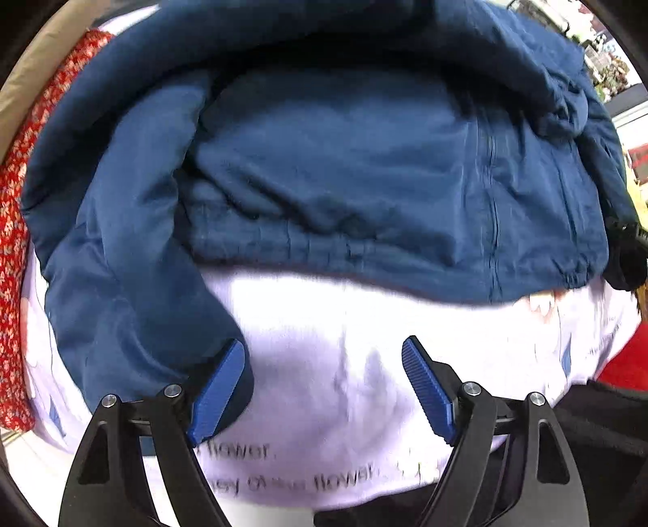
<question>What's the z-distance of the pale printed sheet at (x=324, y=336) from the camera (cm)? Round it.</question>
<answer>14</answer>
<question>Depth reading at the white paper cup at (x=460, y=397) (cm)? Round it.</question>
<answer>no white paper cup in this image</answer>
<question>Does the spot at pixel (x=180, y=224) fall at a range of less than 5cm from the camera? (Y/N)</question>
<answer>N</answer>
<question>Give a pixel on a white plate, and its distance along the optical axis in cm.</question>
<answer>no white plate in this image</answer>
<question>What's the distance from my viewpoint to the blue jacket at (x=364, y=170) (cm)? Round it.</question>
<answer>14</answer>
